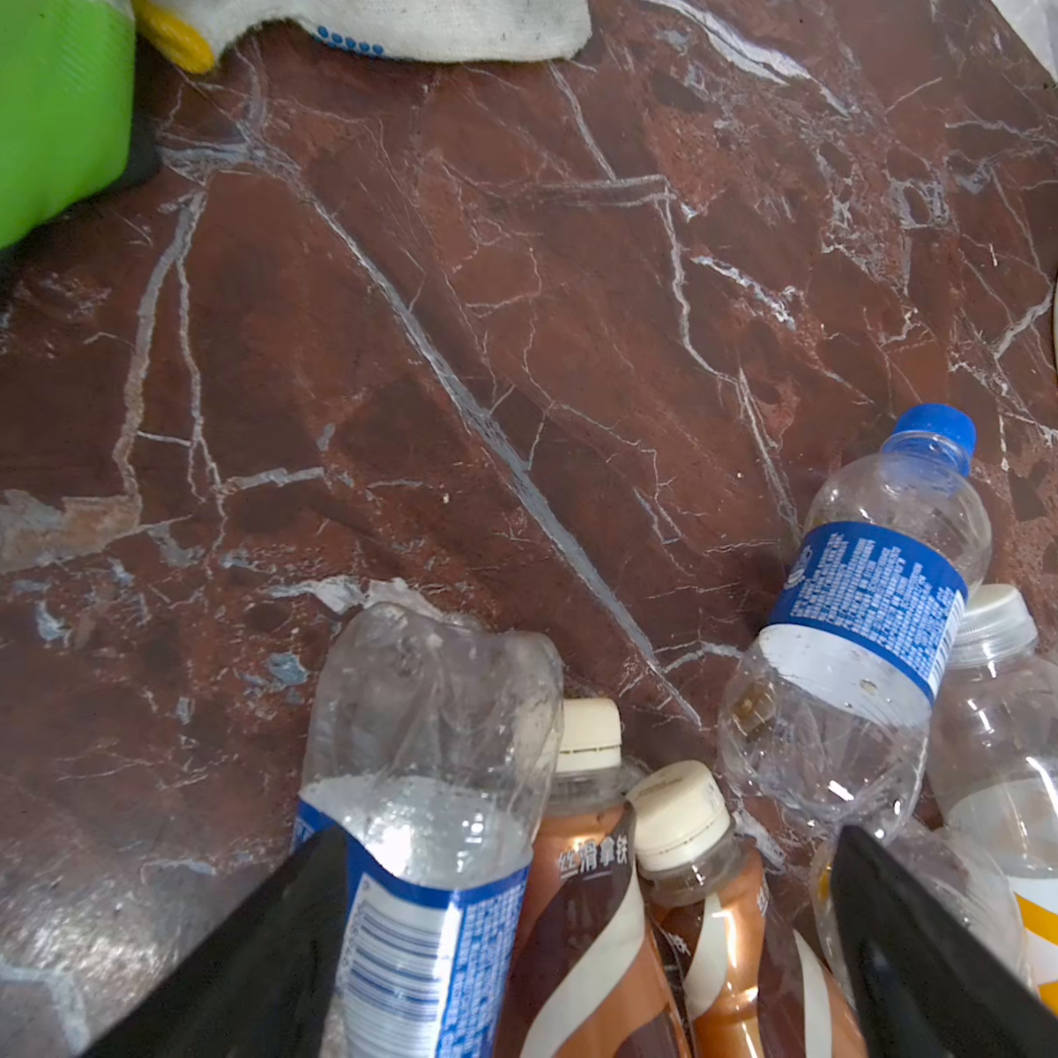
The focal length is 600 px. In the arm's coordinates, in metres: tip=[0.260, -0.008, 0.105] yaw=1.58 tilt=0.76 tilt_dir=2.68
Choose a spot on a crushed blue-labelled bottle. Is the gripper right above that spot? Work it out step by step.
Crushed blue-labelled bottle: pixel (421, 778)
Spot straight below the gripper: (514, 813)
Error right in the image ~ -0.020 m
Error up in the image ~ 0.008 m
Image right, in the arm's axes = (cos(yaw), sin(yaw)) = (cos(1.58), sin(1.58)) = (-0.009, 1.000)
Image up, in the arm's axes = (-sin(yaw), cos(yaw)) = (-1.000, -0.009)
Move = error right * image right + error up * image up = -0.020 * (-0.009, 1.000) + 0.008 * (-1.000, -0.009) = (-0.008, -0.020) m
New position = tip + move = (0.260, -0.008) + (-0.008, -0.020) = (0.252, -0.028) m
Distance to move = sqrt((-0.008)**2 + (-0.020)**2) = 0.022 m
Lined up (within 0.02 m)? 0.022 >= 0.02, so no
